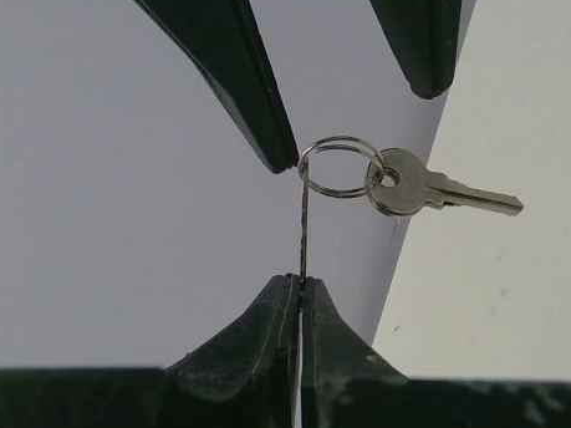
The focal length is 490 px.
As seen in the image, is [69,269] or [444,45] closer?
[444,45]

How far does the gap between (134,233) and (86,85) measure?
0.596 ft

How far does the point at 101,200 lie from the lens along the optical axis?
60.5cm

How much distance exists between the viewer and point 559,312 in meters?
0.251

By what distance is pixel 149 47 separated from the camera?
584mm

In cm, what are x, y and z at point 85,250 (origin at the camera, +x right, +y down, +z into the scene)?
(-24.5, 4.6, 61.2)

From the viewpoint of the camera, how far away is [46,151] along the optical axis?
1.946ft

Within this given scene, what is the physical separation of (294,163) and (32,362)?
0.625 m

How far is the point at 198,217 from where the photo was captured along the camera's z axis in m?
0.612

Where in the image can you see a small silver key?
(443, 192)

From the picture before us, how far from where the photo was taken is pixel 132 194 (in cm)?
60.5

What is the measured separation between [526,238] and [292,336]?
25.1 cm

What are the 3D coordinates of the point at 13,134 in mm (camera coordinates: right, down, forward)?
(-315, -91, 585)

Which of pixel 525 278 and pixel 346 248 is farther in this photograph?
pixel 346 248

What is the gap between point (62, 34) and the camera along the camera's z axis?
57.7cm

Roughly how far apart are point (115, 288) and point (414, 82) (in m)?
0.551

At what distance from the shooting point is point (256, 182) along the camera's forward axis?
0.608 m

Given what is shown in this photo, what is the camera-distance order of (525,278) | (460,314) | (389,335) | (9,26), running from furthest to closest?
1. (9,26)
2. (389,335)
3. (460,314)
4. (525,278)

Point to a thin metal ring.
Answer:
(340,167)
